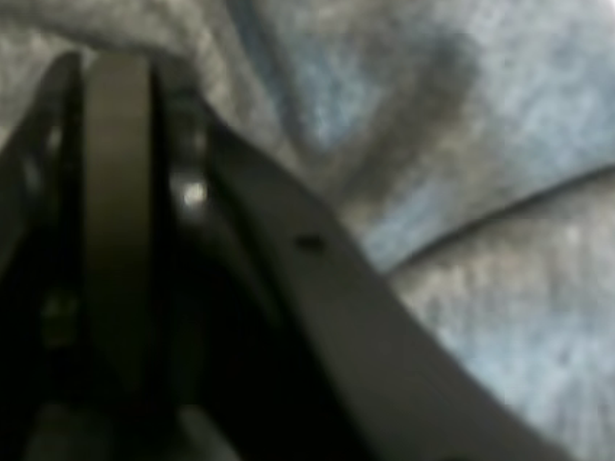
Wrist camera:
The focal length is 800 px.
Query: What is the distance between the surface at x=99, y=331 and the surface at x=366, y=126, measured point to point? No need to be exact. Use a full sentence.
Result: Measured point to point, the surface at x=99, y=331 and the surface at x=366, y=126 are 5 cm apart.
Query: I need the actual distance from the surface at x=592, y=368 to the surface at x=139, y=299, not the on-screen one. No need to be exact. Use a full sentence.
Result: The distance separating the surface at x=592, y=368 and the surface at x=139, y=299 is roughly 7 cm.
Query: nearer the camera? the surface at x=139, y=299 or the surface at x=315, y=97
Use a full sentence.
Result: Looking at the surface at x=139, y=299 and the surface at x=315, y=97, what sits nearer the lens is the surface at x=139, y=299.
Query: i need the depth for the surface at x=99, y=331
No need to be exact. Use a full sentence.
Result: In camera coordinates, the surface at x=99, y=331 has a depth of 9 cm.
Query: Give the depth of the surface at x=537, y=84 relative to the camera. No need to be exact. Use a full sentence.
Result: The surface at x=537, y=84 has a depth from the camera of 12 cm.
Query: Taking 30 cm as the threshold, is the surface at x=592, y=368 beyond it from the camera? Return a boolean.
Result: False
Query: Give me the range from the camera to the surface at x=226, y=38. No need to be exact. Use a full sentence.
Result: The surface at x=226, y=38 appears at a camera distance of 11 cm.
Query: What is the distance between the camera and the surface at x=366, y=126? No need to be exact. Use a full sentence.
Result: From where the picture was taken, the surface at x=366, y=126 is about 11 cm away.
